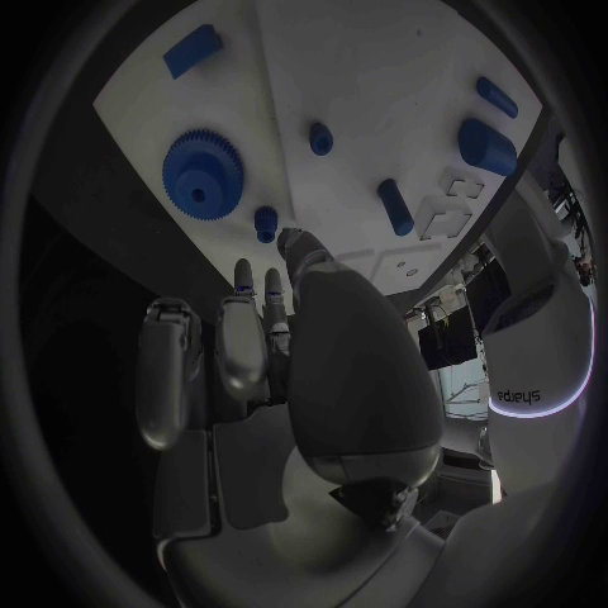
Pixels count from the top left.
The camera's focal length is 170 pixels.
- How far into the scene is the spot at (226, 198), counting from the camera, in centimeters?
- 11.2 cm
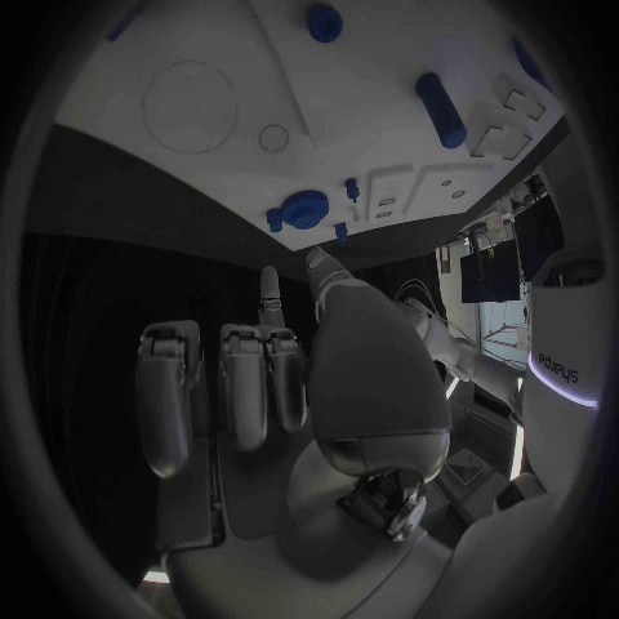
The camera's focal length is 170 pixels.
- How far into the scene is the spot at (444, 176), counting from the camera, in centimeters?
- 14.2 cm
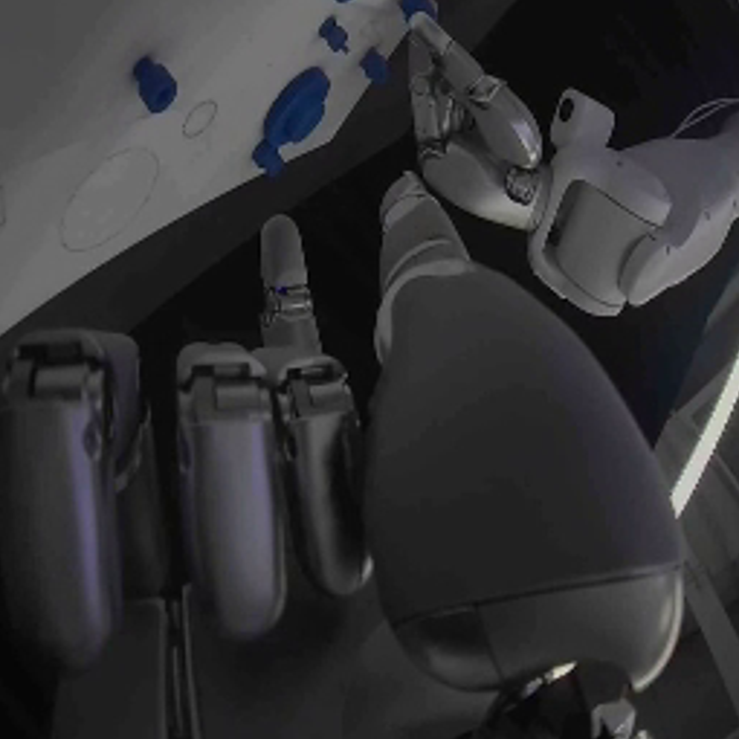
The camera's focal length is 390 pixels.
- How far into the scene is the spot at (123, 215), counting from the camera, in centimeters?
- 19.3 cm
